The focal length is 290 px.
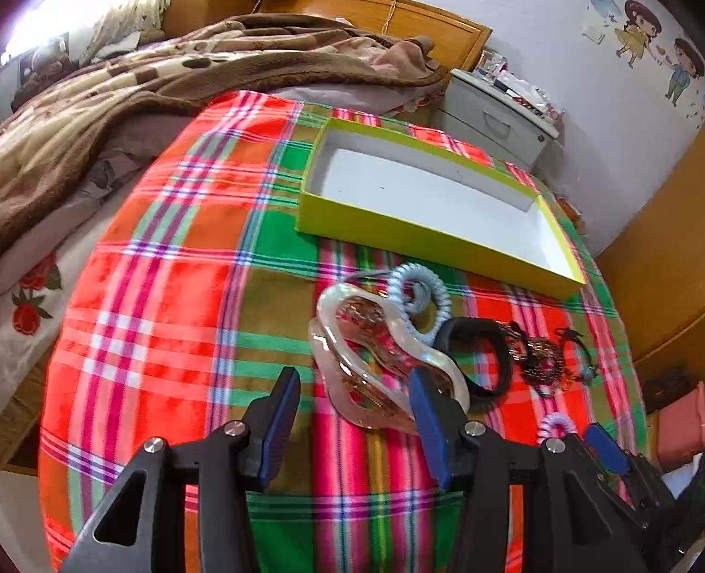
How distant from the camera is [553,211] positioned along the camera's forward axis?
1.196ft

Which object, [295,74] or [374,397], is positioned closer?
[374,397]

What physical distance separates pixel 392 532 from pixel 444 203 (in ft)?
0.895

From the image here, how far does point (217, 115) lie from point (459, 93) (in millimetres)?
807

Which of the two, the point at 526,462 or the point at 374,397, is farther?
the point at 374,397

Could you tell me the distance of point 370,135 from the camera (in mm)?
272

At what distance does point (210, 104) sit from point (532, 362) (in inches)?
18.37

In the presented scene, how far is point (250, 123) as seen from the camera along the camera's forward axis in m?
0.264

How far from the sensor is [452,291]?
0.202 meters

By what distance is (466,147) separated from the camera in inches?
14.81

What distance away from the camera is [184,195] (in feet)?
0.625

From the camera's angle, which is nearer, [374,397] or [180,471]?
[180,471]

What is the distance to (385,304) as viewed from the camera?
5.67 inches

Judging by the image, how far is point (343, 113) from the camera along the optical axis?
0.342 metres

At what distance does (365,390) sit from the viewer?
0.128 m

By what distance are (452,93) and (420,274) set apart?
900mm

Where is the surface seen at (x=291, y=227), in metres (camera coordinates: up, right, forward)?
(0.043, -0.043, 0.199)

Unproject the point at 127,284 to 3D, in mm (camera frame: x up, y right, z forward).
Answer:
(3, -140, 137)

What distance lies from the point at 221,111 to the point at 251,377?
0.333m

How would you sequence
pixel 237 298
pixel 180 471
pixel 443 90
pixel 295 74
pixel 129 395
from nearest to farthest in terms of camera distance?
1. pixel 180 471
2. pixel 129 395
3. pixel 237 298
4. pixel 295 74
5. pixel 443 90

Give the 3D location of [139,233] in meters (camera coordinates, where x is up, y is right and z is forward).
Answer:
(0.040, -0.151, 0.159)

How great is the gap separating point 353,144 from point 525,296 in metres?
0.229

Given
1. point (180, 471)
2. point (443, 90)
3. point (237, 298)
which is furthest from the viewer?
point (443, 90)
